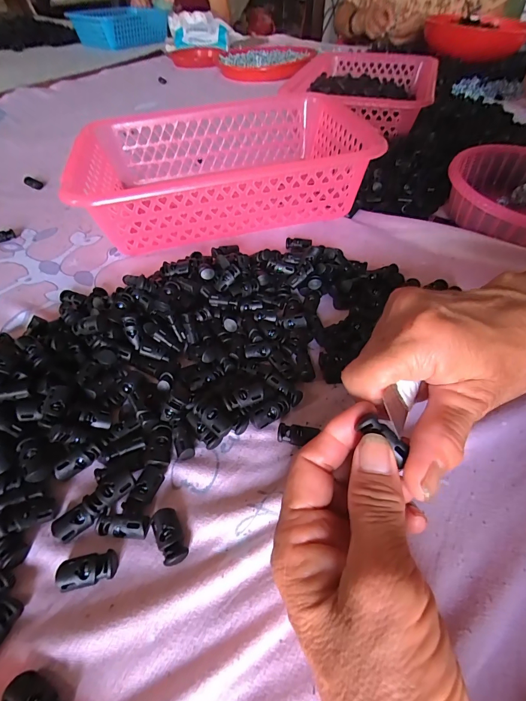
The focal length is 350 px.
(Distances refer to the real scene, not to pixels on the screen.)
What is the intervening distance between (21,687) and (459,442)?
8.53 inches

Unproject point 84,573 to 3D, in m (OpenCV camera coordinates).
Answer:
(-0.091, 0.114, 0.178)

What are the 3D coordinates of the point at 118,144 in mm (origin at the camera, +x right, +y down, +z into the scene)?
(-177, -253, 429)

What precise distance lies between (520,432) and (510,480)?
36mm

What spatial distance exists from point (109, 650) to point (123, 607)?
1.6 cm

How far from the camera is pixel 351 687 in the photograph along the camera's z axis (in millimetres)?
110

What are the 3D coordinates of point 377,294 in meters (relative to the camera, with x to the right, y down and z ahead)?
(0.102, -0.050, 0.312)

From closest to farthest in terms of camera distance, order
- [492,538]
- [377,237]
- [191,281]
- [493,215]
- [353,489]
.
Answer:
1. [353,489]
2. [492,538]
3. [191,281]
4. [493,215]
5. [377,237]

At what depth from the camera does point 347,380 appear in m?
0.186

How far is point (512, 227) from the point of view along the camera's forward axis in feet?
1.056

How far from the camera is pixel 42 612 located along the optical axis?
0.564ft

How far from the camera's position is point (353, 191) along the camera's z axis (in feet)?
1.155

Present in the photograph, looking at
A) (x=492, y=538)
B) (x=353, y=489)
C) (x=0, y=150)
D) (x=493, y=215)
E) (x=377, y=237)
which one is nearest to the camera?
(x=353, y=489)

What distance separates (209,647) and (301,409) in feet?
0.450

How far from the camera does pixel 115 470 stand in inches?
8.26

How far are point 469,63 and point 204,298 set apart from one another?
0.816 meters

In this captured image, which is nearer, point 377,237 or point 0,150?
point 377,237

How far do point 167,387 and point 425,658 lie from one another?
19.3 centimetres

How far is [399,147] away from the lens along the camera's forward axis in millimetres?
454

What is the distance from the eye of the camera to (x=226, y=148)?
455 millimetres

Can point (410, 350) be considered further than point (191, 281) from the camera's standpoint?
No

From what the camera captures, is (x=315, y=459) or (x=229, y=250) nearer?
(x=315, y=459)

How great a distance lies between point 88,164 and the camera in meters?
0.367
